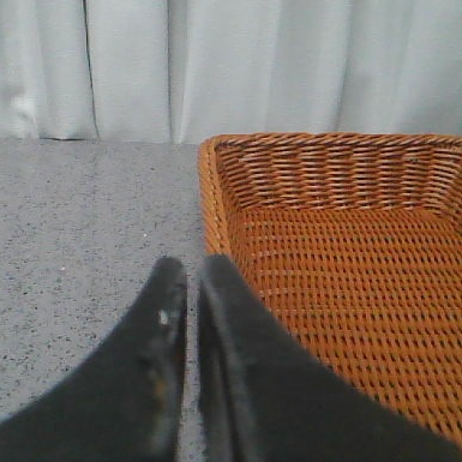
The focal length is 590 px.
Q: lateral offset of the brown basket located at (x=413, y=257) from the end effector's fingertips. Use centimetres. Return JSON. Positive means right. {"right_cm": 16.3}
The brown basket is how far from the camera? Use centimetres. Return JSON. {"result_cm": 42.7}
